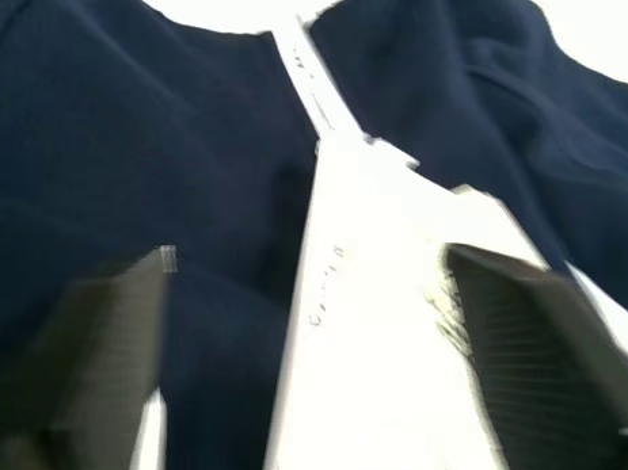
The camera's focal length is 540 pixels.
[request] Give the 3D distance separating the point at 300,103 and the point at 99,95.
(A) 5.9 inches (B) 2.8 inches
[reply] (B) 2.8 inches
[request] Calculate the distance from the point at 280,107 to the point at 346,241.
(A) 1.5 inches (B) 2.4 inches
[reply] (B) 2.4 inches
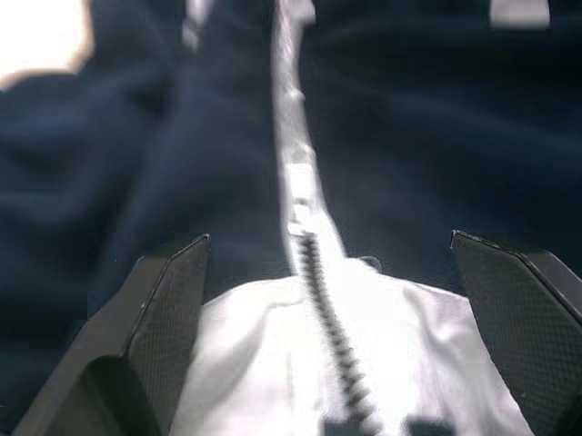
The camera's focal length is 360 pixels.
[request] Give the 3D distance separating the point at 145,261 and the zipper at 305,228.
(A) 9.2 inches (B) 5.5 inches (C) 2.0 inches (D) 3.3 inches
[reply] (C) 2.0 inches
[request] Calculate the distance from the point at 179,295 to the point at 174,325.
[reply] 0.3 inches
